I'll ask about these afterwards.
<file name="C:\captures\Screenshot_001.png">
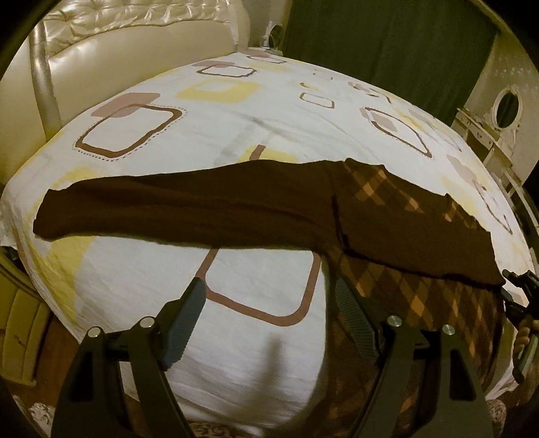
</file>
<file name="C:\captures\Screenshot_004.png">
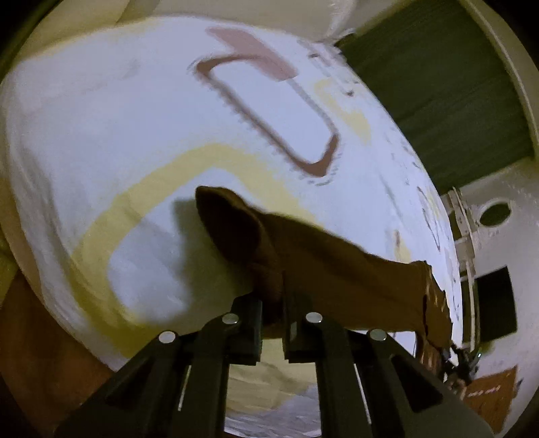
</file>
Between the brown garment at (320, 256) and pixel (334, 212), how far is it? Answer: 2.9 inches.
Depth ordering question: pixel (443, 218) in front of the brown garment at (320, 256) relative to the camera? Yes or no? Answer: No.
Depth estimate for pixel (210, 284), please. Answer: 4.7 inches.
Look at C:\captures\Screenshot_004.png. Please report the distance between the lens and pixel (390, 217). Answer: 13.4 inches.
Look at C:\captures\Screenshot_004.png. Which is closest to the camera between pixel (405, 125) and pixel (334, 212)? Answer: Pixel (334, 212).
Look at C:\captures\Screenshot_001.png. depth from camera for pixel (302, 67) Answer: 36.8 inches.
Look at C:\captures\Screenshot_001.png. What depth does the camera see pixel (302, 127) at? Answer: 15.1 inches.
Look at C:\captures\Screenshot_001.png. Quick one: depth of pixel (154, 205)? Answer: 8.0 inches.
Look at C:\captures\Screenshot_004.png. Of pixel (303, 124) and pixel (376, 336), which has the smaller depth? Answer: Pixel (376, 336).
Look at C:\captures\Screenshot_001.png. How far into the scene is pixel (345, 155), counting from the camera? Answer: 13.5 inches.
